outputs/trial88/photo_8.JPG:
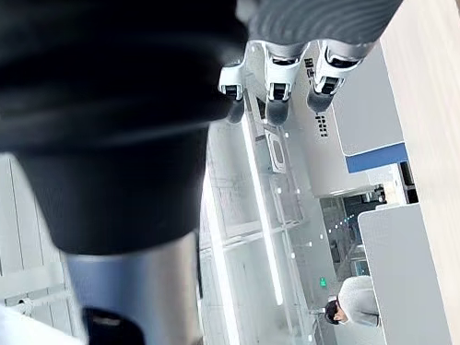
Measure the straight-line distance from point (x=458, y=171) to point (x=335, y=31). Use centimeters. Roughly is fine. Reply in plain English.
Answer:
Just about 15 centimetres.
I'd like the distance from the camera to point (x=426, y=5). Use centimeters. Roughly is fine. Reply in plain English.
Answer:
About 17 centimetres.
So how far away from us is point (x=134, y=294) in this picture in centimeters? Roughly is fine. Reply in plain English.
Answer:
Roughly 7 centimetres.
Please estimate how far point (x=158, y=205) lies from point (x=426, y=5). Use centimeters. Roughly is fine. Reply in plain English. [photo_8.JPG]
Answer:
~21 centimetres
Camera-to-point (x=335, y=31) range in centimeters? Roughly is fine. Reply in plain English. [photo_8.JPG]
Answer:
Roughly 9 centimetres.
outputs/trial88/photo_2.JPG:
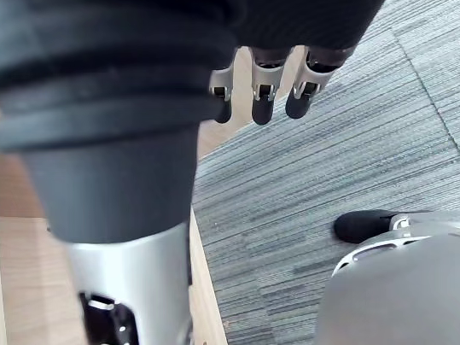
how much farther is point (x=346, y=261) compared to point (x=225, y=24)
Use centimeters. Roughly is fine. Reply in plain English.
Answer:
About 15 centimetres.
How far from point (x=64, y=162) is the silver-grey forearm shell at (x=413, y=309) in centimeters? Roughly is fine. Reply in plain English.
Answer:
They're about 16 centimetres apart.
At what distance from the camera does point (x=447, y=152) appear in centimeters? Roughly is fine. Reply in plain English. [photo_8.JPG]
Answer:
Around 19 centimetres.
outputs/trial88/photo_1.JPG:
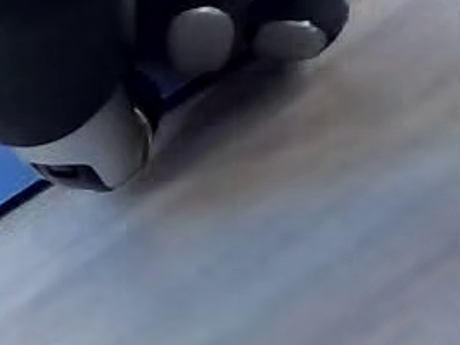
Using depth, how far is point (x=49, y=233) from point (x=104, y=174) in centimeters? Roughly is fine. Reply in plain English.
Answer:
Roughly 2 centimetres in a straight line.
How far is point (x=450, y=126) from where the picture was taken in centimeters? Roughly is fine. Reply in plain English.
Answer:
I'd say 8 centimetres.
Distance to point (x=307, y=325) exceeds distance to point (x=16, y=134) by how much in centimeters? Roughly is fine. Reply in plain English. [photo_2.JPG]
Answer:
Point (x=307, y=325) is farther by 50 centimetres.
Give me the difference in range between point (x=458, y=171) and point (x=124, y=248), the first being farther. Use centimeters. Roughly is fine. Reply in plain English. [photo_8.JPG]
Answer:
Estimated 12 centimetres.
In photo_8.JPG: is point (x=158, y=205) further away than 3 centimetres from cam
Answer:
yes
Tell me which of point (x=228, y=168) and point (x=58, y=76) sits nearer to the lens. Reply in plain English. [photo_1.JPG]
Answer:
That's point (x=58, y=76).
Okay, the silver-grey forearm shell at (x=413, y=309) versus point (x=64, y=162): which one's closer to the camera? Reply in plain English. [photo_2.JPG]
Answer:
Point (x=64, y=162), it seems.
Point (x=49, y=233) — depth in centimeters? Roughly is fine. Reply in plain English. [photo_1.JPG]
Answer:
Somewhere near 11 centimetres.
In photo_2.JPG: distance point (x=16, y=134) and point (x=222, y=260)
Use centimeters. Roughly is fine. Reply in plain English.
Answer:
It comes to 65 centimetres.
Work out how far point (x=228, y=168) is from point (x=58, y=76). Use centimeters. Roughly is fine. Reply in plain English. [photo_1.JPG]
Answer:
I get 4 centimetres.
